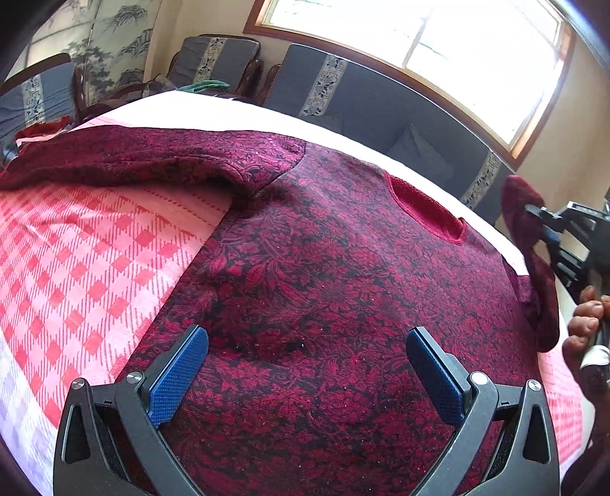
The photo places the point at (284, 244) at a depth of 16 cm.
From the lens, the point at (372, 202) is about 25 cm away.
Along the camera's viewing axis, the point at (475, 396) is 5 cm out.
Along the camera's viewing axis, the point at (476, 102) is 101 cm out.
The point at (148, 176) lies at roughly 16 cm from the camera.
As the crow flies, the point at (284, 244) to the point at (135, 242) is 11 cm.
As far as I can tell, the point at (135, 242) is 13 cm from the camera.
